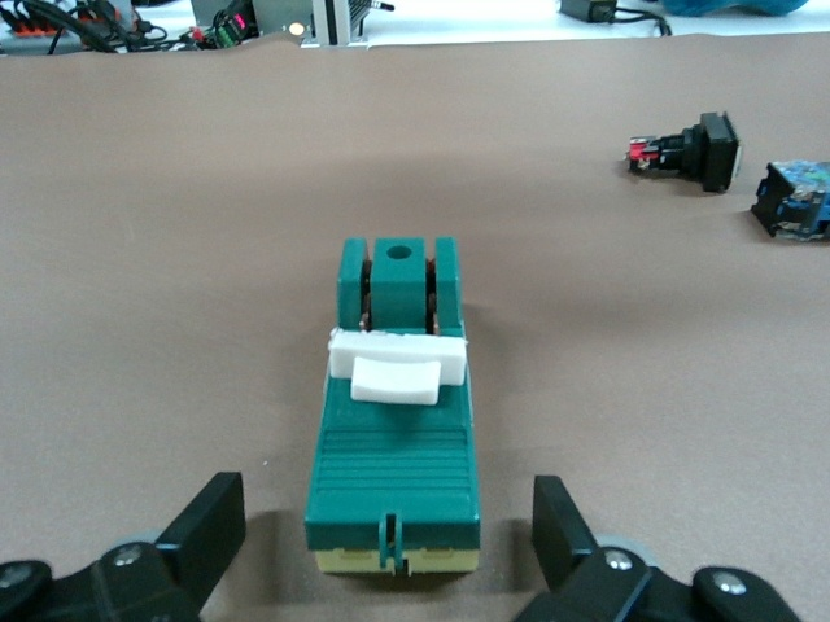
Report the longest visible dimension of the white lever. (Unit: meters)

0.026

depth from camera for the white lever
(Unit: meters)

0.149

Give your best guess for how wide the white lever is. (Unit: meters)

0.012

